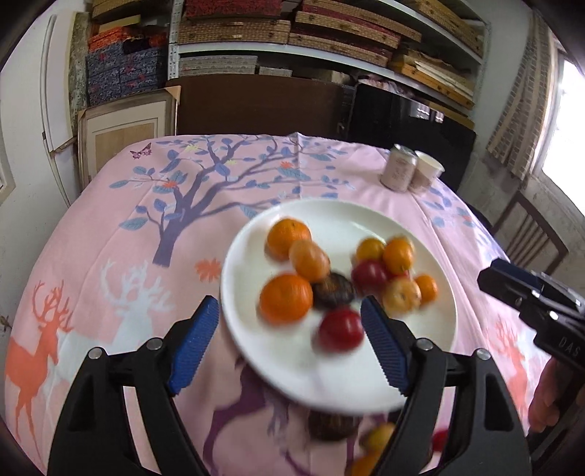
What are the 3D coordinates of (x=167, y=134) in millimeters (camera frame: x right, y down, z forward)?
(-590, -517, 889)

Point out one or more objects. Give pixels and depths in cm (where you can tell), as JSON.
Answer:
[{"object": "white plate", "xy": [249, 352], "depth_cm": 14.7}, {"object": "chair", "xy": [527, 234]}]

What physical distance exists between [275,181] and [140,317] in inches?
11.94

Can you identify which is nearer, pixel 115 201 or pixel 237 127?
pixel 115 201

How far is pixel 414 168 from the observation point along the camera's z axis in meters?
0.408

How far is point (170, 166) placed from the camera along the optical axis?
383 millimetres

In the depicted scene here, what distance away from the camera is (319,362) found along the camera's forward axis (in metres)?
0.173

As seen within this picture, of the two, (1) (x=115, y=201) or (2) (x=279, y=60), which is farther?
(2) (x=279, y=60)

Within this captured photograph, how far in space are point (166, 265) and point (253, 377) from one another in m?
0.153

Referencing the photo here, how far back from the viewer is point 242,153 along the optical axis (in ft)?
1.486

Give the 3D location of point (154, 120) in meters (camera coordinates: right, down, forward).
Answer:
(-0.658, -0.588, 0.835)

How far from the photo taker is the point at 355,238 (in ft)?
0.953

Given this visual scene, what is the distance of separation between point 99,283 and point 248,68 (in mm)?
1135

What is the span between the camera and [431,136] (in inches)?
40.82

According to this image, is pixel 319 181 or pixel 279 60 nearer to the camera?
pixel 319 181

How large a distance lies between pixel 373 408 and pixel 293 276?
127 millimetres

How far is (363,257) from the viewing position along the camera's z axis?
24.2 centimetres

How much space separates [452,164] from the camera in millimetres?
1155
